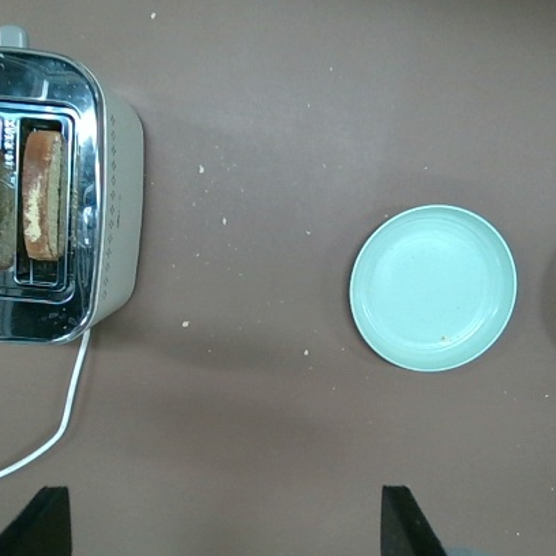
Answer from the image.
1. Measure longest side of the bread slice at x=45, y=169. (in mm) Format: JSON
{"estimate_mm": 100}
